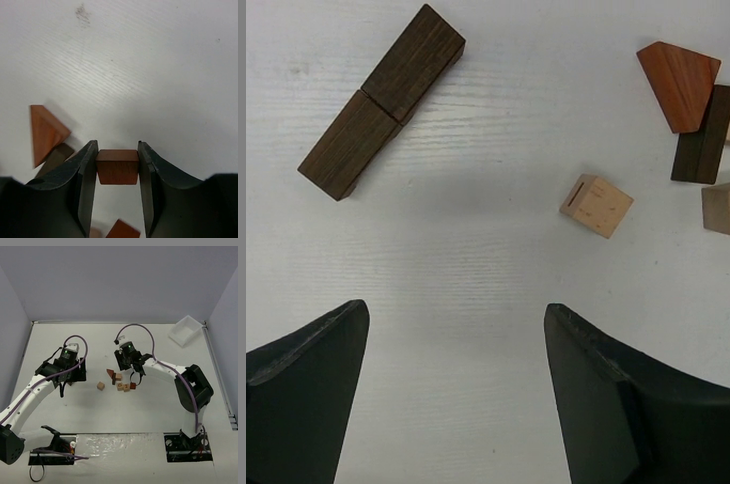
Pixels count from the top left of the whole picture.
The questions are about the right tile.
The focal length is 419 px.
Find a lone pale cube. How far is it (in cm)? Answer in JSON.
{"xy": [596, 206], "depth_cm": 25.9}
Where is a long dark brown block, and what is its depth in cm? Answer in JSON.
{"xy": [382, 101], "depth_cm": 23.5}
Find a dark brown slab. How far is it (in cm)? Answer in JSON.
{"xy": [703, 134], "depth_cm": 25.5}
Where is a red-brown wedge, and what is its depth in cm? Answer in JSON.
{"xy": [679, 84], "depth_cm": 24.6}
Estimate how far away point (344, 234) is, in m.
0.280
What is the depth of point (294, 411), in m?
0.090
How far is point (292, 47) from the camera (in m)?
0.251
